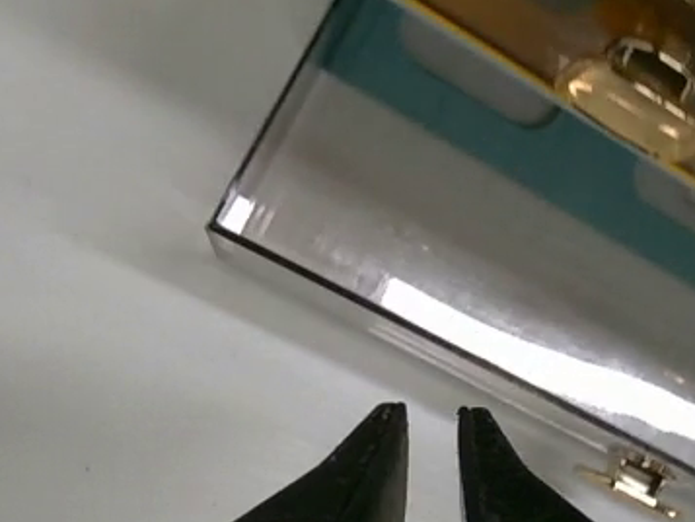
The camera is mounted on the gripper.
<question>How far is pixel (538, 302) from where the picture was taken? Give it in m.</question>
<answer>0.294 m.</answer>
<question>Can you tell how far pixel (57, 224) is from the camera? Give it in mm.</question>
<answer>277 mm.</answer>
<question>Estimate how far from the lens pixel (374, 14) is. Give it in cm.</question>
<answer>29.5 cm.</answer>
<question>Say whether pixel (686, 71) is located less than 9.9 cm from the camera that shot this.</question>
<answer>No.</answer>
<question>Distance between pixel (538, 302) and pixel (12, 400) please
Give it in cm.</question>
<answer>19.1 cm.</answer>
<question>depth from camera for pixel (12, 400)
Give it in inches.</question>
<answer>10.6 in.</answer>
